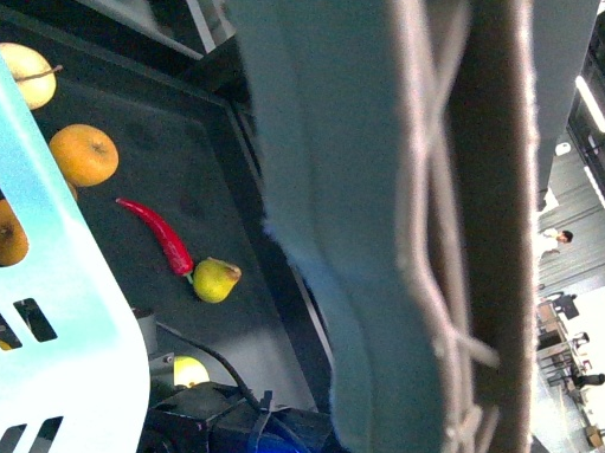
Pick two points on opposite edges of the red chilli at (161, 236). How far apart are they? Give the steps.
Real size ≈ 13.3 cm
Opposite edges: (132, 200), (191, 272)
Apparent size = √((191 - 132)² + (272 - 200)²) = 93 px
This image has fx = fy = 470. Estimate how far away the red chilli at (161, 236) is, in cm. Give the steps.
Depth = focal length × real size / apparent size = 470 × 13.3 / 93 = 67.2 cm
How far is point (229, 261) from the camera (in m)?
0.834
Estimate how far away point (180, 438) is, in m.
0.337
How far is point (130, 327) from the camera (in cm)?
20.7
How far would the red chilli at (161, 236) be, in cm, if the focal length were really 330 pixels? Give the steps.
Depth = focal length × real size / apparent size = 330 × 13.3 / 93 = 47.2 cm
